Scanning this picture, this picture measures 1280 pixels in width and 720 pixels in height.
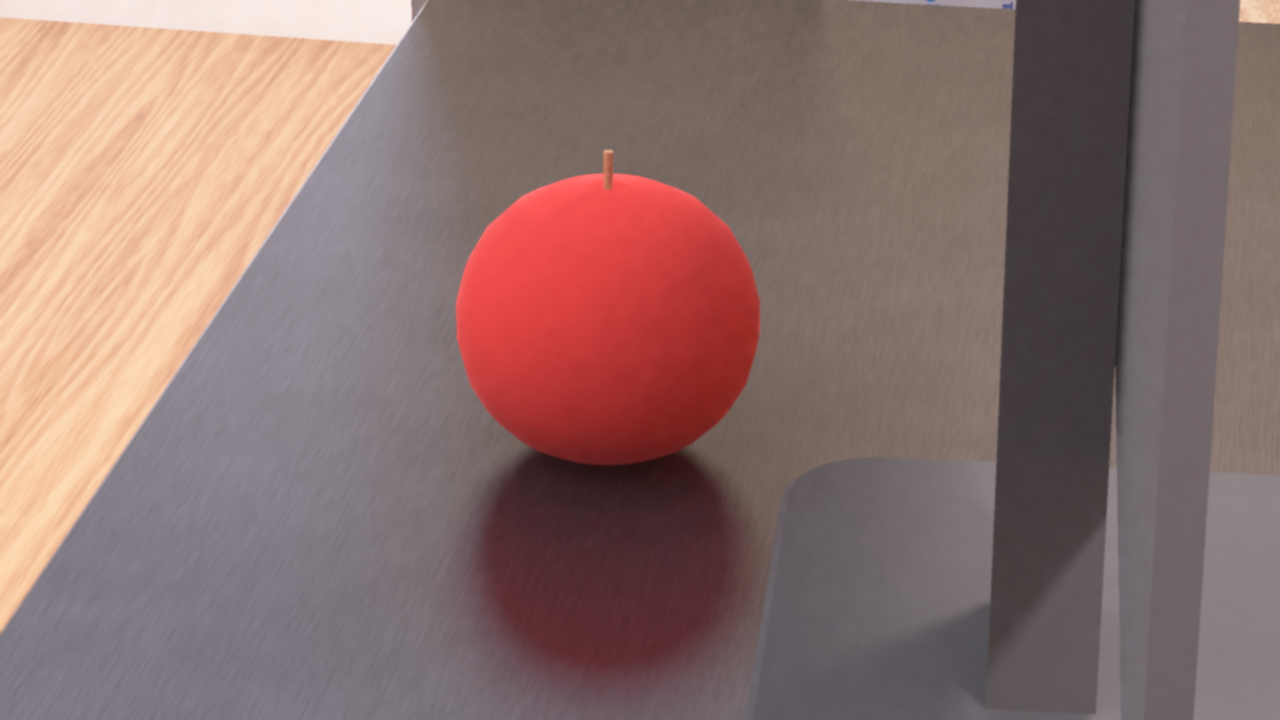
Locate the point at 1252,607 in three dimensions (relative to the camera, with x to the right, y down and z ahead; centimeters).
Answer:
(14.7, 5.9, 97.3)

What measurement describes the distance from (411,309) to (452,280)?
0.98 inches

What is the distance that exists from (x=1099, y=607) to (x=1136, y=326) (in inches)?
5.23

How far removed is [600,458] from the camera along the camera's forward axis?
1.05m

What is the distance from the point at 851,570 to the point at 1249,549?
0.328 ft

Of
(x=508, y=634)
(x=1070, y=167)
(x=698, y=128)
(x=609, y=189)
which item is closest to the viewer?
(x=1070, y=167)

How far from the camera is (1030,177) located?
2.867 ft

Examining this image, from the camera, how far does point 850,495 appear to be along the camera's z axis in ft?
3.38

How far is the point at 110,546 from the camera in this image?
1024 millimetres

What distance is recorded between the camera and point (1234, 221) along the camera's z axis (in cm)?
123.6

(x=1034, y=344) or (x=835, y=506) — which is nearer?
(x=1034, y=344)

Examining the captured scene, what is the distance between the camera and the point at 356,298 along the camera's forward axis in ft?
3.86

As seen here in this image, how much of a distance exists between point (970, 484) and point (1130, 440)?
0.773ft

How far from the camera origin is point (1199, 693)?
0.93m

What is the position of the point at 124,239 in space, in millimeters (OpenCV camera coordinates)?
(-447, -105, 3517)

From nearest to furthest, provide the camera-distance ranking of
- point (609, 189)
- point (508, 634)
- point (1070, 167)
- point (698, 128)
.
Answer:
point (1070, 167)
point (508, 634)
point (609, 189)
point (698, 128)

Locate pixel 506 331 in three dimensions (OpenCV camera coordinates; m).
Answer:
(-0.034, -0.007, 1.037)

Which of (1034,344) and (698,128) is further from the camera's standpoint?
(698,128)

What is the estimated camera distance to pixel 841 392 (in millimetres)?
1115

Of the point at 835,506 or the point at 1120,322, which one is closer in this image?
the point at 1120,322

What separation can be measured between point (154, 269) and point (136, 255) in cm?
3.7

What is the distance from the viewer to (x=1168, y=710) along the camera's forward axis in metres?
0.66

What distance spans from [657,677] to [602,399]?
9.8 cm
